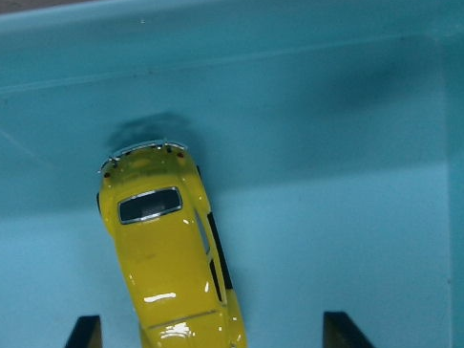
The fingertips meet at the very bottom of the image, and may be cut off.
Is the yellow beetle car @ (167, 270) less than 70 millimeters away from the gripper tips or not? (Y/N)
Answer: Y
